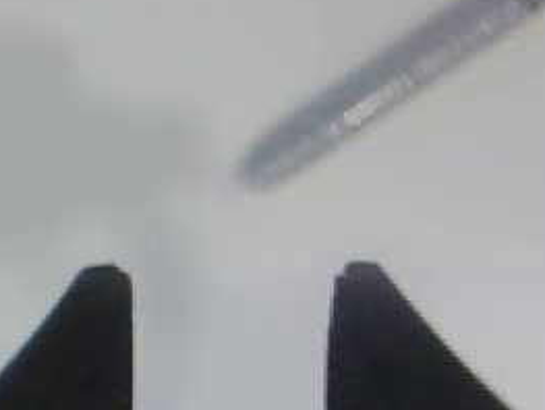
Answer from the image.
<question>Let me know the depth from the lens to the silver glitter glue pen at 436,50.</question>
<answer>0.301 metres.</answer>
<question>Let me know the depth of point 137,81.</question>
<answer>0.305 metres.</answer>
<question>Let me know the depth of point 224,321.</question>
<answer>0.303 metres.</answer>
